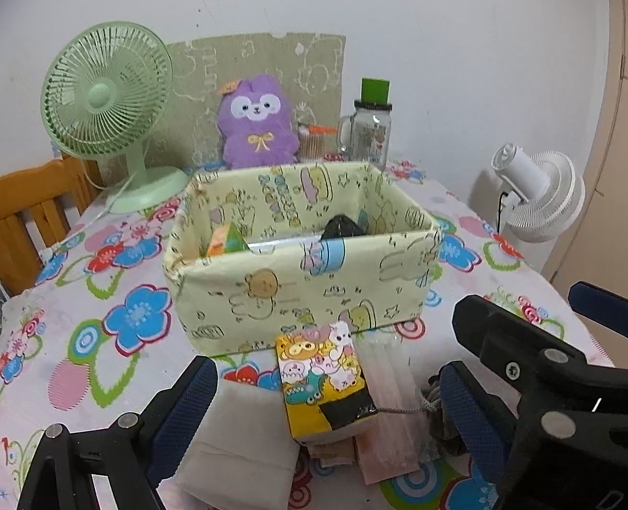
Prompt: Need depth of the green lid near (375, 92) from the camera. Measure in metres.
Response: 0.469 m

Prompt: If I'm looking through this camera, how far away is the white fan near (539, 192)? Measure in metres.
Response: 0.594 m

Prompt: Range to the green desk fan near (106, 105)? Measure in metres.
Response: 0.293 m

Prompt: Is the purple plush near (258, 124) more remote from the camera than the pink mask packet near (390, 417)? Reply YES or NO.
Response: YES

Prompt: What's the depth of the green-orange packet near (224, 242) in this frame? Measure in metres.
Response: 0.245 m

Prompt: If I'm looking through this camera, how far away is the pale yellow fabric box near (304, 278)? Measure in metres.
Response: 0.183 m

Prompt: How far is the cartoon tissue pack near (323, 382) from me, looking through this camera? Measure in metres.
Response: 0.164 m

